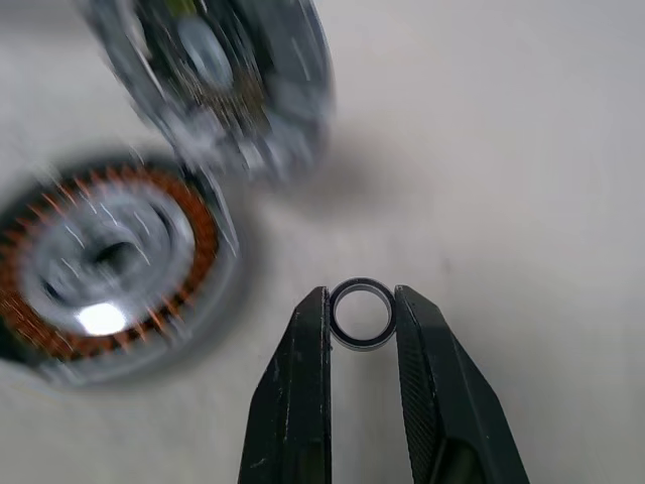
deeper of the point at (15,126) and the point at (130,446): The point at (15,126)
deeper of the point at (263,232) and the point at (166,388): The point at (263,232)
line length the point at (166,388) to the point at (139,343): 2.0 cm
